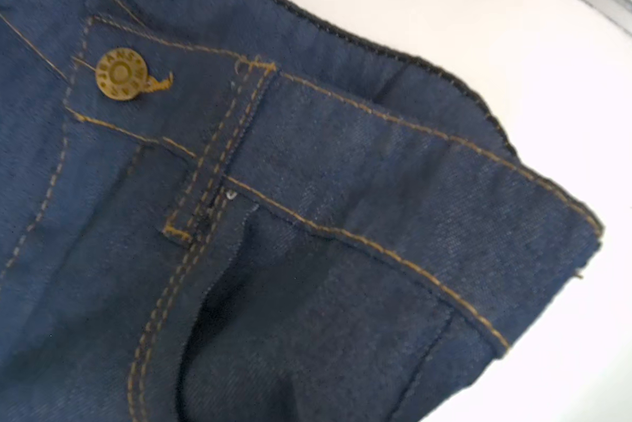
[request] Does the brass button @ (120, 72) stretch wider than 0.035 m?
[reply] No
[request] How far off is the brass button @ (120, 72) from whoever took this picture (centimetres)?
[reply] ~13.3 cm
